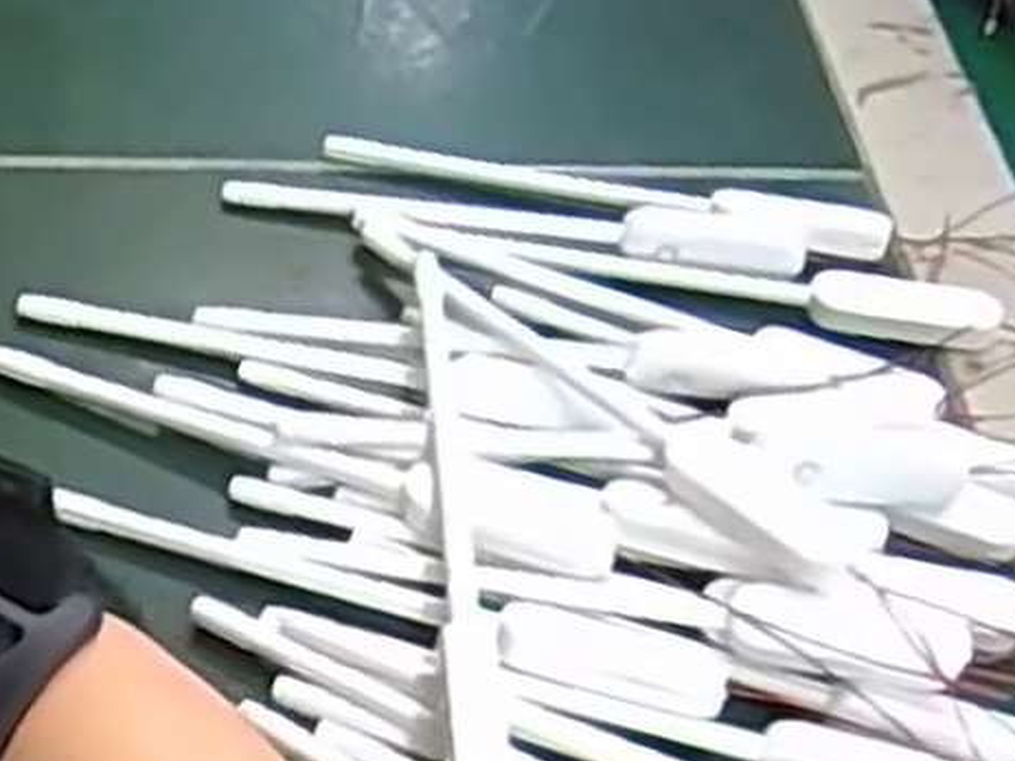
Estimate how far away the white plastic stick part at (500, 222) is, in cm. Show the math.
Endpoints: (227, 181), (802, 255)
Real size ≈ 14.6 cm
Size in the image = √((802 − 227)² + (255 − 181)²) = 580 px
Focal length ≈ 1670 px
Distance from the camera = focal length × real size / size in the image = 1670 × 14.6 / 580 = 42.0 cm
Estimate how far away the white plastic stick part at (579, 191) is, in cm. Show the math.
Endpoints: (328, 137), (892, 241)
Real size ≈ 14.9 cm
Size in the image = √((892 − 328)² + (241 − 137)²) = 574 px
Distance from the camera = focal length × real size / size in the image = 1670 × 14.9 / 574 = 43.4 cm
